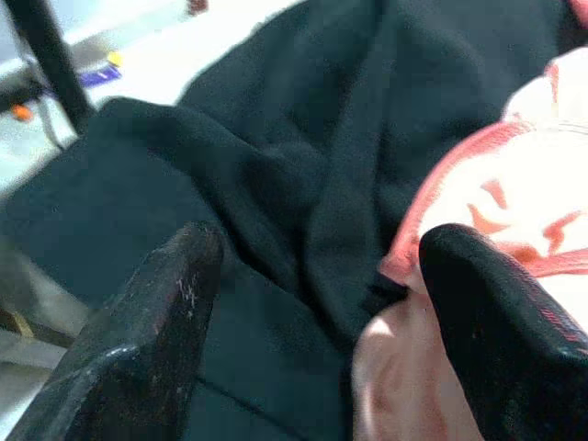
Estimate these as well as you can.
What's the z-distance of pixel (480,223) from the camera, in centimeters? 12.2 centimetres
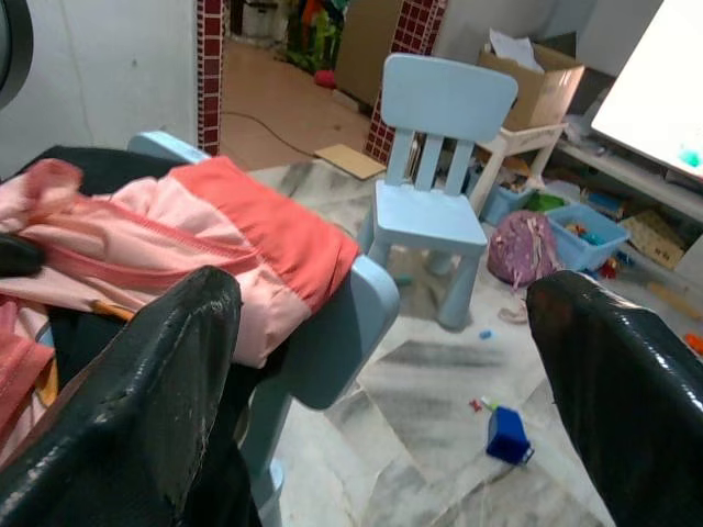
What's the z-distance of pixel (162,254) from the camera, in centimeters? 30.8 centimetres
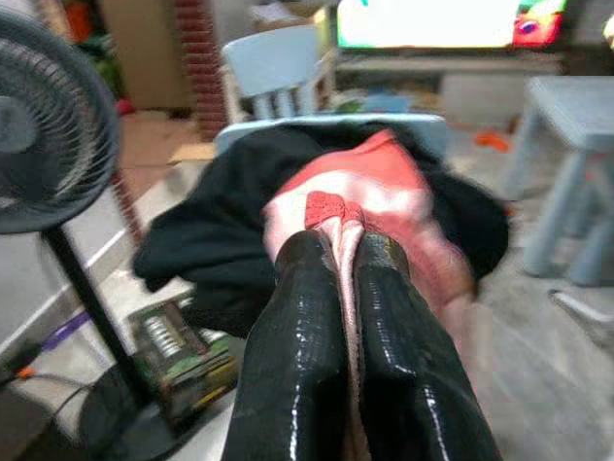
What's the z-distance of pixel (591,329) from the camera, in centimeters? 105.4 centimetres
